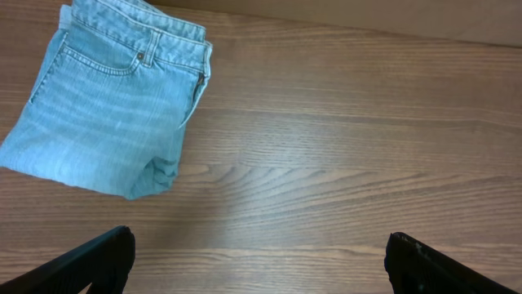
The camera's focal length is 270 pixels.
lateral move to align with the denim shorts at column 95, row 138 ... Left 9 inches.
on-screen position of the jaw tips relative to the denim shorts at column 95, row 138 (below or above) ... Below.
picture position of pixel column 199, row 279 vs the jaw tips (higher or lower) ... Lower.
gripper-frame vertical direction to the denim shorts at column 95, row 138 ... Down.
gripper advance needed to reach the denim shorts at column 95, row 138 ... 9 inches.
